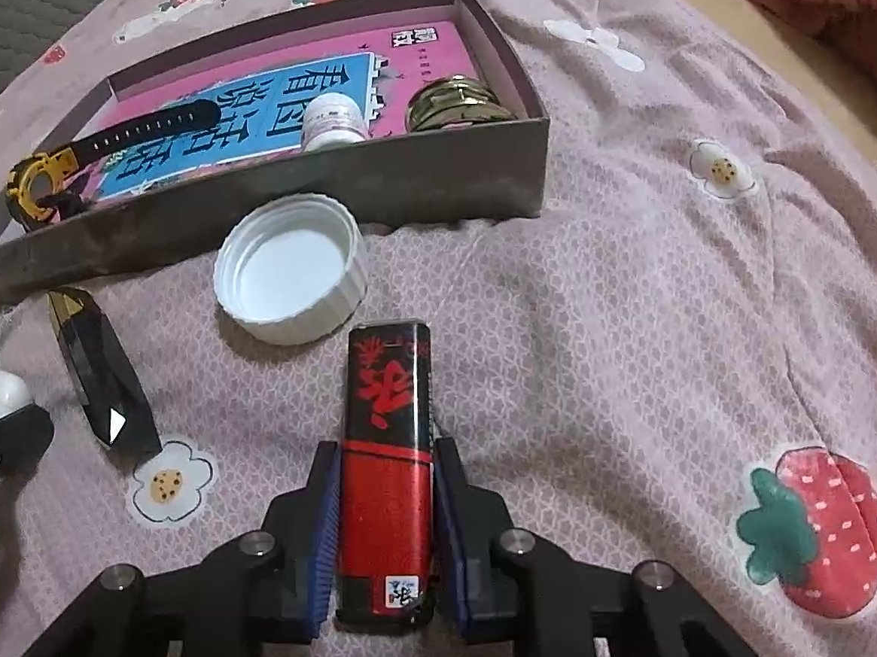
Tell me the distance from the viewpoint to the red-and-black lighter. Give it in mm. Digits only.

112

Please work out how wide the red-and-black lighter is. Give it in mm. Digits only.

22

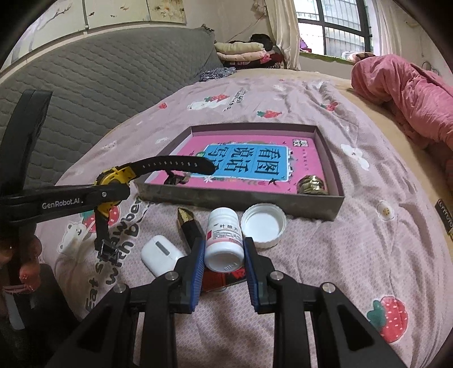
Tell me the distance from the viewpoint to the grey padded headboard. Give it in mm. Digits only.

506

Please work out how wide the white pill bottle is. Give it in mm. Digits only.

24

